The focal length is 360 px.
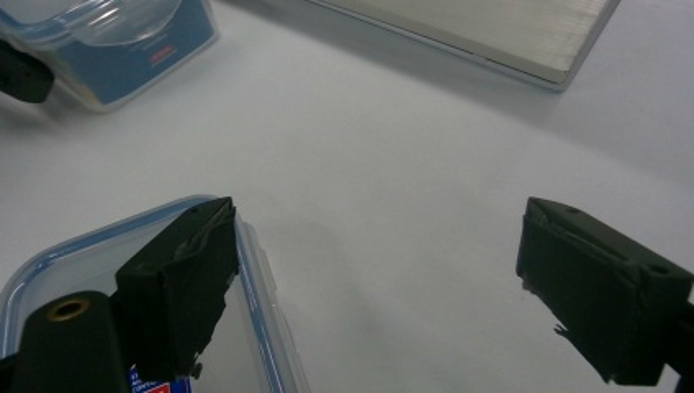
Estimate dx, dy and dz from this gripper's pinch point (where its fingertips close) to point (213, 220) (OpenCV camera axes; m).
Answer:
(-0.040, -0.001, -0.030)

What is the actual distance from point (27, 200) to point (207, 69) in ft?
0.469

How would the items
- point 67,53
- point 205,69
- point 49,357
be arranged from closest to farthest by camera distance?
point 49,357, point 67,53, point 205,69

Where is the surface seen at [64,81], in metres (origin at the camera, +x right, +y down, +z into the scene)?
(-0.184, -0.075, 0.230)

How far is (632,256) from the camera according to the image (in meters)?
0.066

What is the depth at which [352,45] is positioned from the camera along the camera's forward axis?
0.271 meters

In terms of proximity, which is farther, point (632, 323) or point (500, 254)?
point (500, 254)

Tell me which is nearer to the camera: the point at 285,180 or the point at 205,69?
the point at 285,180

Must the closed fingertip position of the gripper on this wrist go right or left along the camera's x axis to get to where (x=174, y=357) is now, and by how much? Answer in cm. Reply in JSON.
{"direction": "left", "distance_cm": 4.1}

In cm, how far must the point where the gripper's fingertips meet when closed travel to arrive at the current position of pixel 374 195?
9.0

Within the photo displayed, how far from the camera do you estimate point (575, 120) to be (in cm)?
22.1

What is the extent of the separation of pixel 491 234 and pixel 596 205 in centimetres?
6.1

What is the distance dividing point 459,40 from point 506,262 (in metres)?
0.160

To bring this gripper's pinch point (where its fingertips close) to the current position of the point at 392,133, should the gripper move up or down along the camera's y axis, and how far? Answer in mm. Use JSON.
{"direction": "up", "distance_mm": 46}

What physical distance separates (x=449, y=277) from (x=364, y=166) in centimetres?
8.0

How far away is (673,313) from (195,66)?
0.974 feet

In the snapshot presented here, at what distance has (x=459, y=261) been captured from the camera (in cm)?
17.9

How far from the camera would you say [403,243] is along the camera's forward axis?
7.34 inches

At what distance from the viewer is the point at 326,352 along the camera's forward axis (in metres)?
0.161

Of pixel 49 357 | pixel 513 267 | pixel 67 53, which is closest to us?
pixel 49 357

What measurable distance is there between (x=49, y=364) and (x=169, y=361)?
20 millimetres

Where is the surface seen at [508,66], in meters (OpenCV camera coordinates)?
(0.110, -0.088, 0.240)

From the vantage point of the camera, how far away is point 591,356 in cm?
7.2

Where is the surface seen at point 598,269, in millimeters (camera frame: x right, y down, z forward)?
(49, 14, 69)

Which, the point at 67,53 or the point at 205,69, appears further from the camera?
the point at 205,69

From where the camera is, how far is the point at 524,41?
240mm

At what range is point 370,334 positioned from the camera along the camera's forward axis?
16.4 cm
